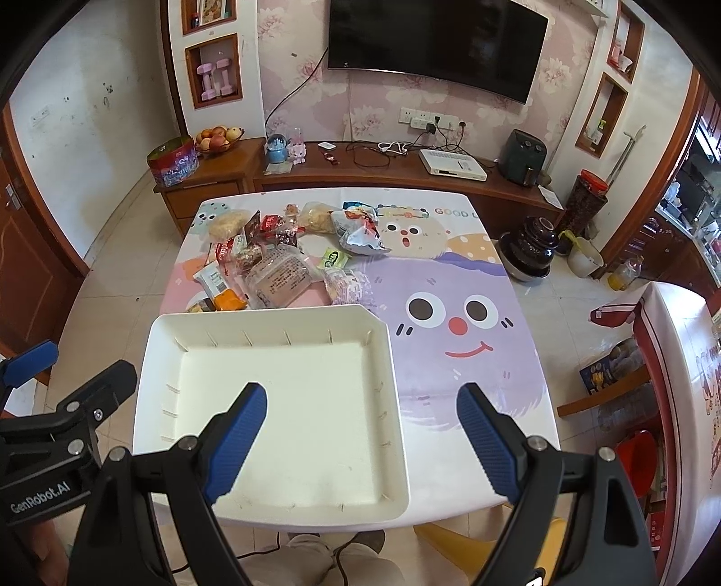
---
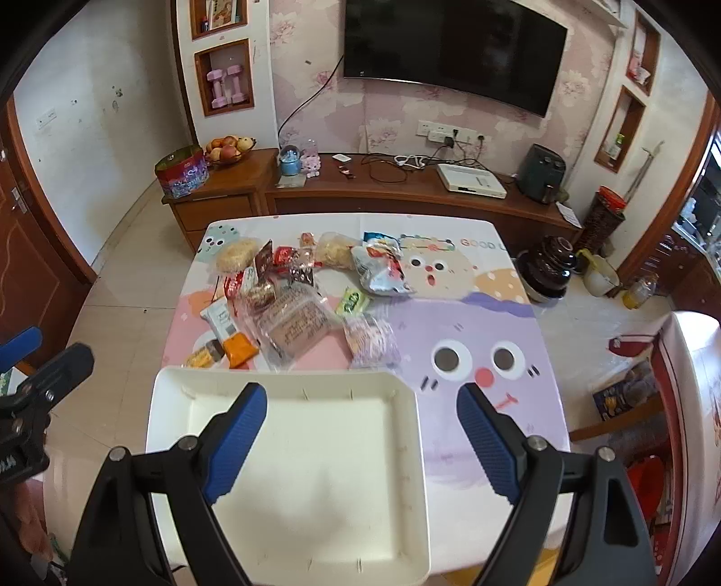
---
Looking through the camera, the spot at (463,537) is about 0.248 metres away.
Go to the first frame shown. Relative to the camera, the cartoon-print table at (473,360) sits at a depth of 0.390 metres.
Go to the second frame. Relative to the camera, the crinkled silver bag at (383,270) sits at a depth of 0.398 metres.
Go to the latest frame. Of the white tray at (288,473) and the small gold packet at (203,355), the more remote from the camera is the small gold packet.
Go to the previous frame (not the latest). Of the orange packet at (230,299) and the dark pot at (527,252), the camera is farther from the dark pot.
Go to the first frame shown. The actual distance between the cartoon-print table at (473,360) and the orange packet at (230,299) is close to 0.392 metres.
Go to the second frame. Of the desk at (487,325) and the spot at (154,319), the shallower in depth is the desk at (487,325).
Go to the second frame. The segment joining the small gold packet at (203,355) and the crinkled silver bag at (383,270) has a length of 0.302 metres.
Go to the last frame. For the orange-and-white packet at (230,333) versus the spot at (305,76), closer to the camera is the orange-and-white packet at (230,333).
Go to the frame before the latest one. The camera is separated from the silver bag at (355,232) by 0.428 metres.
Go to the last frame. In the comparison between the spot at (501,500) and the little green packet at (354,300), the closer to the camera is the spot at (501,500).
